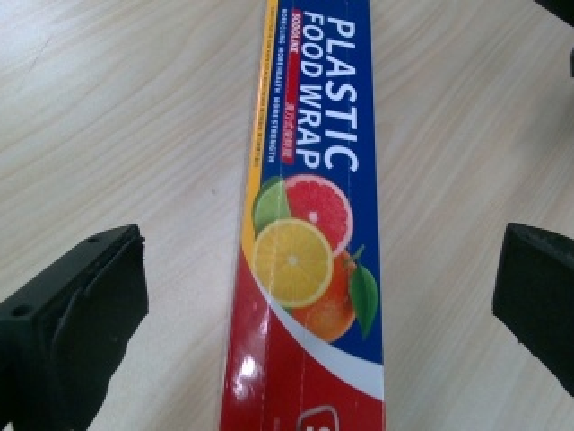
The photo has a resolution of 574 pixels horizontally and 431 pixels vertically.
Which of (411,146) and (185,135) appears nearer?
(185,135)

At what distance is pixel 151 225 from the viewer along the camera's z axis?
0.188m

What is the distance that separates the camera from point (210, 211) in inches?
7.69

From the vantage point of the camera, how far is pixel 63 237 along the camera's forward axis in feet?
0.587

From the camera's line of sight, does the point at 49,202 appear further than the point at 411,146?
No

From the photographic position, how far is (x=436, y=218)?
0.705 feet

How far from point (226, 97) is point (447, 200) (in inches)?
5.44

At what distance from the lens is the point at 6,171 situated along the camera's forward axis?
18.6 cm

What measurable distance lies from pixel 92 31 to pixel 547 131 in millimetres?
290

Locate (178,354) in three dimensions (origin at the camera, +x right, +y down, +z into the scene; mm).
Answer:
(-47, 60, 168)

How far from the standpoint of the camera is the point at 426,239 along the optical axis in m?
0.209

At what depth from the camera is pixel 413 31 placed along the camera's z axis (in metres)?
0.268

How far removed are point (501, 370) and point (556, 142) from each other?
0.502 feet

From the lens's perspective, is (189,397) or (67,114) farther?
(67,114)

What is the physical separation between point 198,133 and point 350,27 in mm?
95

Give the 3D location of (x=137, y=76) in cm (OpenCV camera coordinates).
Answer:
(-8.5, -7.9, 21.9)

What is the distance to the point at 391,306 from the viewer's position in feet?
0.629
